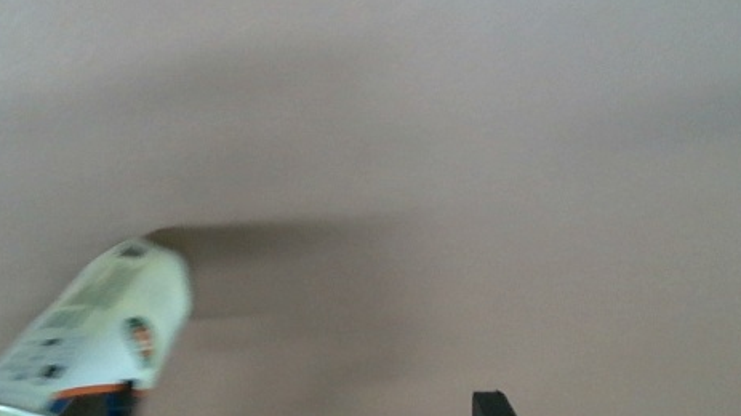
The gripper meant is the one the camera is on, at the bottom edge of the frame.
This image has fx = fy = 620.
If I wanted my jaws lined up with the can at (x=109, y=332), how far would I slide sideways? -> 0.105 meters to the left
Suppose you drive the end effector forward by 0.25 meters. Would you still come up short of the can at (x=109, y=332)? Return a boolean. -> false
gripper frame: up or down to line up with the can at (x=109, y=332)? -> down
